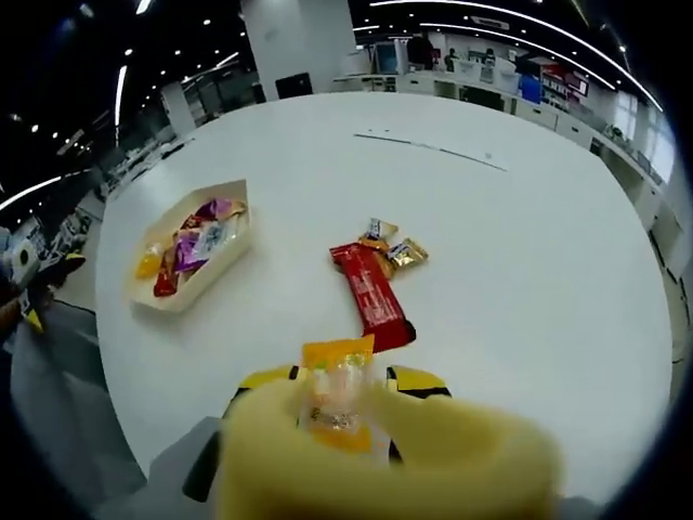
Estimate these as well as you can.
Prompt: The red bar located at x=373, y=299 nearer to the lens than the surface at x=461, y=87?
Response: Yes

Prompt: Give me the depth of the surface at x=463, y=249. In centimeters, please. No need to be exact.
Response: Approximately 19 centimeters

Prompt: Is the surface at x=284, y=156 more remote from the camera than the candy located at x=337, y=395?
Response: Yes

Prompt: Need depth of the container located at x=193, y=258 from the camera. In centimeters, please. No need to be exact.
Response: Approximately 19 centimeters

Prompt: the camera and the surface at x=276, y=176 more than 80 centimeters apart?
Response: No

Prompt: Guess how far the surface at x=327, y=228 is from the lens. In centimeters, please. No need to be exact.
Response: Approximately 23 centimeters

